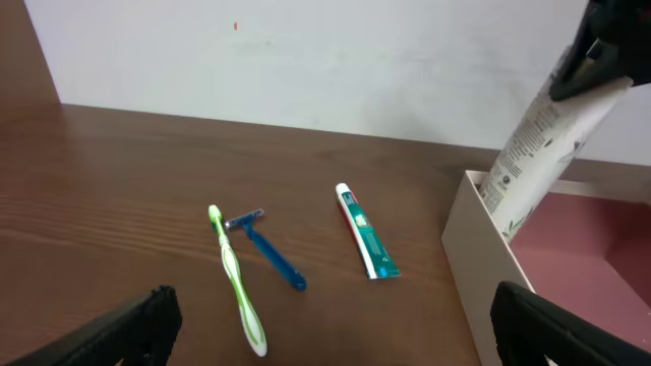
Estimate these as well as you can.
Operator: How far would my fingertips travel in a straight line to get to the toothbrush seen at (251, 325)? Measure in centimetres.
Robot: 18.6 centimetres in a straight line.
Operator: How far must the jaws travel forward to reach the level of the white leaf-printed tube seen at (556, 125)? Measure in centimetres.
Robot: Still 16.7 centimetres.
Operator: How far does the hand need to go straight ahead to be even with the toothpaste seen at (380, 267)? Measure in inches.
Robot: The toothpaste seen at (380, 267): 7.2 inches.
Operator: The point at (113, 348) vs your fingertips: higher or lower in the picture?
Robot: In the picture, the point at (113, 348) appears lower than the fingertips.
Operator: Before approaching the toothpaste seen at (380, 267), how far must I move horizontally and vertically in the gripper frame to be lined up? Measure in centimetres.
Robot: Aligning the claw with the toothpaste seen at (380, 267) in gripper coordinates takes 5.2 centimetres to the right and 14.3 centimetres down.
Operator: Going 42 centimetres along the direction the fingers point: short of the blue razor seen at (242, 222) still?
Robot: no
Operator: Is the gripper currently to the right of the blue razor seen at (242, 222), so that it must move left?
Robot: yes
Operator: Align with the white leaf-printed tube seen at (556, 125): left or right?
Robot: My answer: right.
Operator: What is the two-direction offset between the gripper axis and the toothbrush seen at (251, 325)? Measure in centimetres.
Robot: Shift 5.8 centimetres to the left and 13.9 centimetres down.
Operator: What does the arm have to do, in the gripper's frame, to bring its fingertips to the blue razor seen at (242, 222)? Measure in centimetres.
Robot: Using the gripper's own axes, the move from the fingertips to the blue razor seen at (242, 222) is 9.5 centimetres to the left, 12.9 centimetres down and 24.1 centimetres forward.
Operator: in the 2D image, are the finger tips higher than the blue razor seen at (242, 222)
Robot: No.
